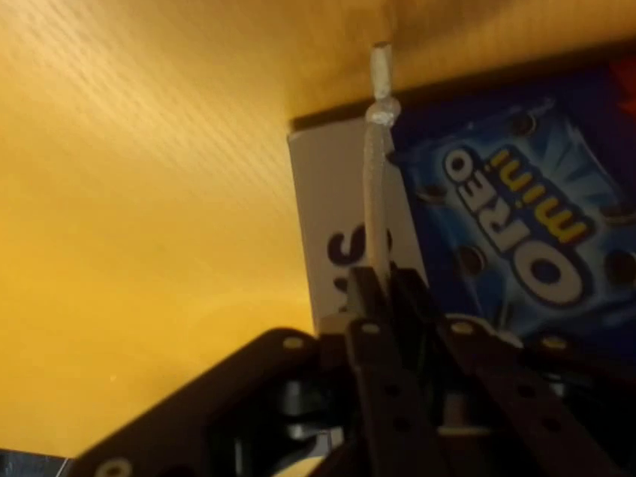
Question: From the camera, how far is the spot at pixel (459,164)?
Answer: Roughly 20.5 cm.

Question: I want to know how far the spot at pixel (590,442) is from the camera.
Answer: I'd estimate 8.7 cm.

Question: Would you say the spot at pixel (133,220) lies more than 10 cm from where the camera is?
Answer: yes

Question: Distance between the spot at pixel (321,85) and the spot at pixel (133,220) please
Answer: About 13.5 cm, straight-line.

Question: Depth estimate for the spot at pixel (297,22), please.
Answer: The depth is 18.3 cm.

